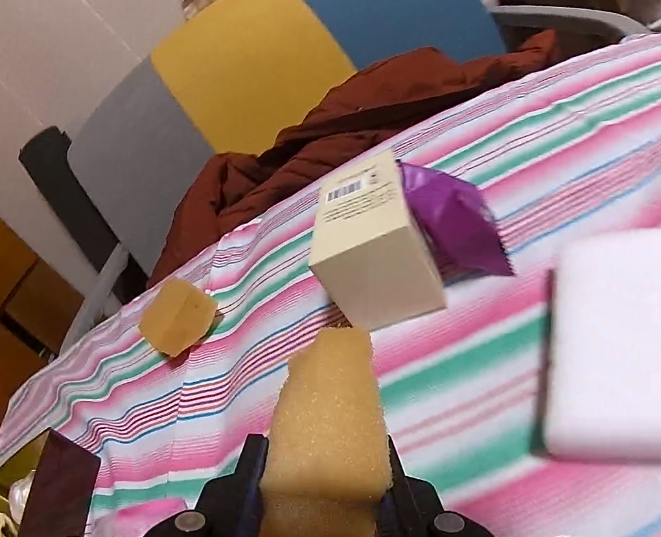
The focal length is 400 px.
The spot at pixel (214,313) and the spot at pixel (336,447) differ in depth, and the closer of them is the spot at pixel (336,447).
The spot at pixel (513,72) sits 41.5 cm from the camera.
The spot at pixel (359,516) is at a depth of 7.8 cm.
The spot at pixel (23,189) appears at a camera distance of 111.1 cm.
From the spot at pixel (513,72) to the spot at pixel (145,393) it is 52.6 cm.
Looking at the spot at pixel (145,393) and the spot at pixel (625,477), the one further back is the spot at pixel (145,393).
